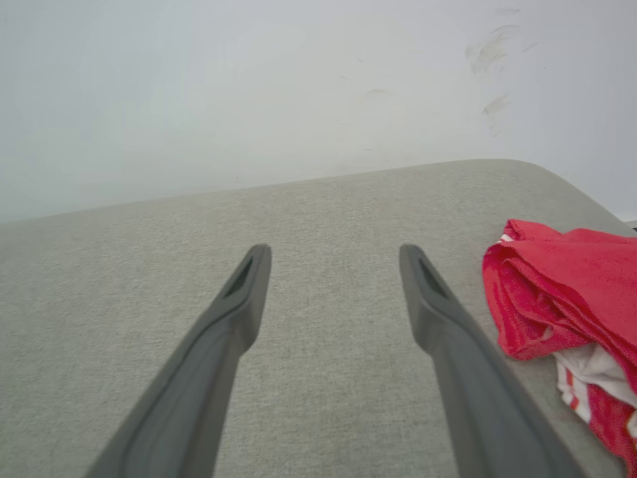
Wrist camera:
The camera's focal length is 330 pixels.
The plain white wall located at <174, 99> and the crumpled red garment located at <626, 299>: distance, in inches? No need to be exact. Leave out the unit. 24
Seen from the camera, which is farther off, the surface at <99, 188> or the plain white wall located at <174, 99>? surface at <99, 188>
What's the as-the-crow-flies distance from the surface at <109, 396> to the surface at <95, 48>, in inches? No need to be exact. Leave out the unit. 21
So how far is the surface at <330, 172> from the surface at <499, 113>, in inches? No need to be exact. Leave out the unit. 12
